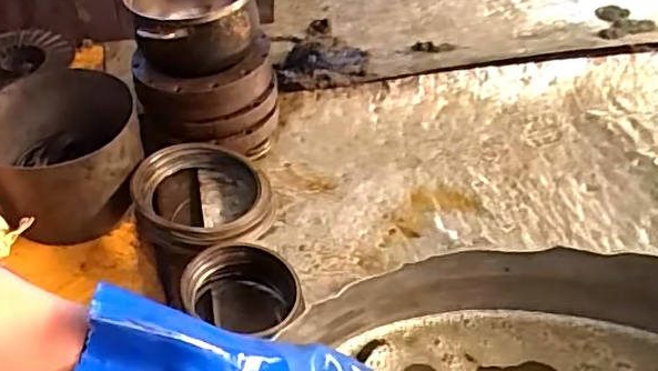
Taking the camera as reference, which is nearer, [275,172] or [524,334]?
[524,334]

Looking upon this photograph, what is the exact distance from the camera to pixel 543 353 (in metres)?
0.557

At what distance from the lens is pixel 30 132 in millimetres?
1017

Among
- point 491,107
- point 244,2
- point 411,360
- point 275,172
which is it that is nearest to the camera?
point 411,360

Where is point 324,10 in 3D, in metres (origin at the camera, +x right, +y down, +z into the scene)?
(-0.020, -0.394, 1.458)

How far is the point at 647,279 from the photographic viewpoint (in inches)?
20.98

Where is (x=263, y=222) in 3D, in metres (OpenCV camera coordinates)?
(-0.101, 0.055, 0.933)

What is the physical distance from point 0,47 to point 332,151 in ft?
2.280

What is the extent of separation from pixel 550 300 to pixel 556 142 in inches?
27.15

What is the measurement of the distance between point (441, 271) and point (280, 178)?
546 mm

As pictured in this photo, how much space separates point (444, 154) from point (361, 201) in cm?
19.5

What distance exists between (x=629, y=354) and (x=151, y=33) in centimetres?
69.8

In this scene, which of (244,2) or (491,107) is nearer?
(244,2)

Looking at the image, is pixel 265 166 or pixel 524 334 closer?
pixel 524 334

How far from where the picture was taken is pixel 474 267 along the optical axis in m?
0.525

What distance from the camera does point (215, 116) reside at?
988 millimetres

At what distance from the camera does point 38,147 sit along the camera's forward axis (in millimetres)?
1037

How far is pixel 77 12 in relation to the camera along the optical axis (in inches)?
49.09

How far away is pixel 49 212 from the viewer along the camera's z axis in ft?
2.972

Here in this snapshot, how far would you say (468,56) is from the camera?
1363 millimetres

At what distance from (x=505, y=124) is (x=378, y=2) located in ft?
1.583

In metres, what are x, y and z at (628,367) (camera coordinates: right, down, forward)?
(0.231, 0.145, 0.558)

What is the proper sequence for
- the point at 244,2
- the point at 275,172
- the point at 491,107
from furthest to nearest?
the point at 491,107 → the point at 275,172 → the point at 244,2
